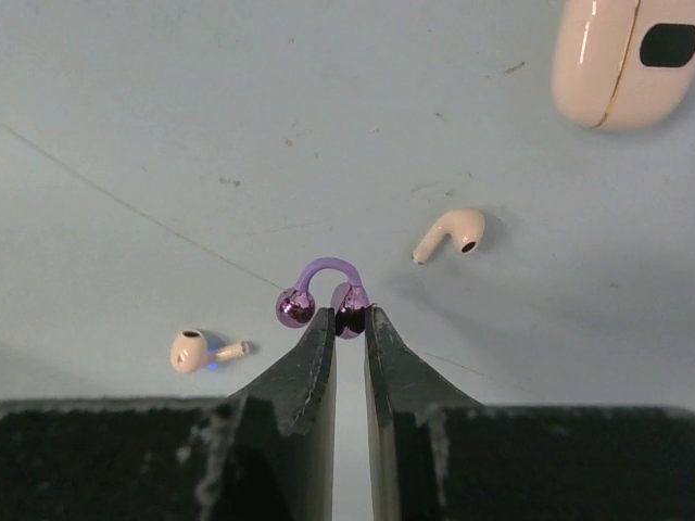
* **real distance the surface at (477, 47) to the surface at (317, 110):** 59 mm
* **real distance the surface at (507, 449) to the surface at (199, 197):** 163 mm
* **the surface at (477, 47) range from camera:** 159 mm
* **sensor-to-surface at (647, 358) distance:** 224 mm
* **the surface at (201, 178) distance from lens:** 173 mm
